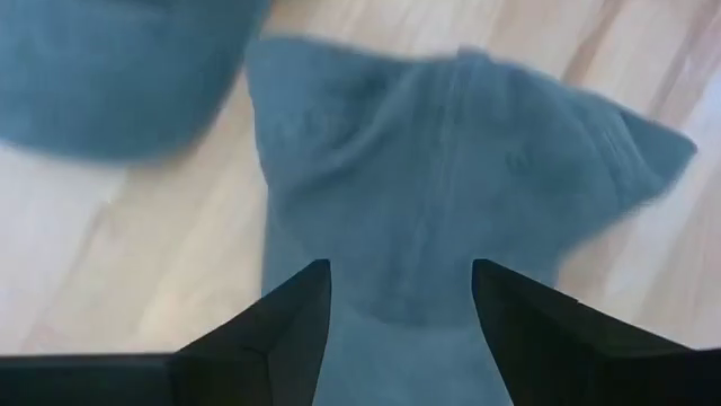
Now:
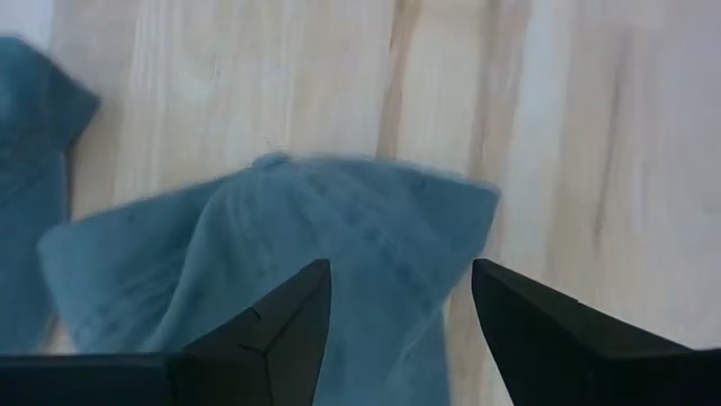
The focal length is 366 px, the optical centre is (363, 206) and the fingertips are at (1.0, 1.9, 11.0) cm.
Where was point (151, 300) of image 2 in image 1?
[339, 126]
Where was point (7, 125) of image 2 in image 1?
out of view
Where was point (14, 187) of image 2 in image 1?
out of view
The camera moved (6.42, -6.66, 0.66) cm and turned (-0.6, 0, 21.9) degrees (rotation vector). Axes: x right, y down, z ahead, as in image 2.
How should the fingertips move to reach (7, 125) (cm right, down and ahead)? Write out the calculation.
Match in image 1: out of view, so can't triangulate
Depth ~ 17.0 cm
Right of the camera ~ -16.8 cm
Down from the camera ~ -3.8 cm
Offset = (right, down, depth) - fingertips = (-16.8, -3.8, 17.0) - (1.0, 1.9, 11.0) = (-17.8, -5.7, 6.0) cm
Between the fingers? no
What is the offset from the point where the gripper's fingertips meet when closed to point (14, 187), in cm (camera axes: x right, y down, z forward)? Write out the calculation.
Match in image 1: out of view, so can't triangulate
Depth ~ 18.2 cm
Right of the camera ~ -17.6 cm
Down from the camera ~ -1.0 cm
Offset = (right, down, depth) - fingertips = (-17.6, -1.0, 18.2) - (1.0, 1.9, 11.0) = (-18.6, -2.9, 7.2) cm
Between the fingers? no
